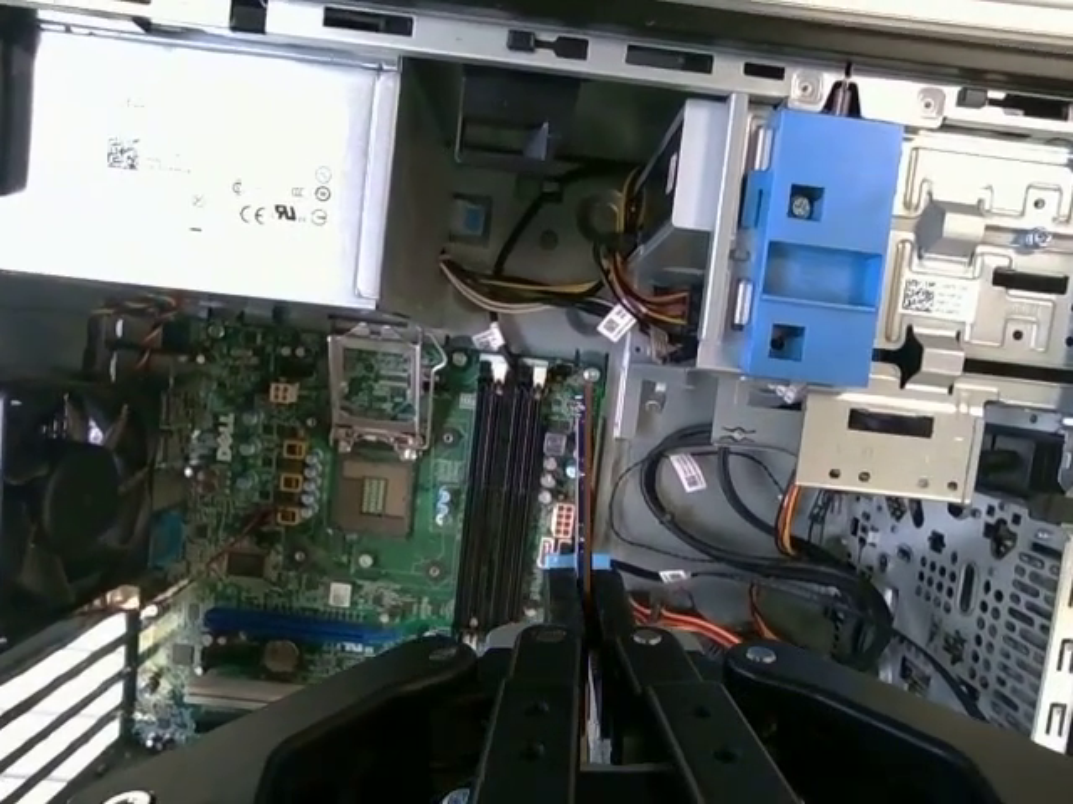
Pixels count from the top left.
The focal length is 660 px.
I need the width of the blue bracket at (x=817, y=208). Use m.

~0.044 m

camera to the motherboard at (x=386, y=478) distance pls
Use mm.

~360 mm

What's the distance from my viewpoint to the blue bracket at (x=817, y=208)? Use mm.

~205 mm

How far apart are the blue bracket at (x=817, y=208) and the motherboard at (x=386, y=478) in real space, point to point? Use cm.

~25.0 cm

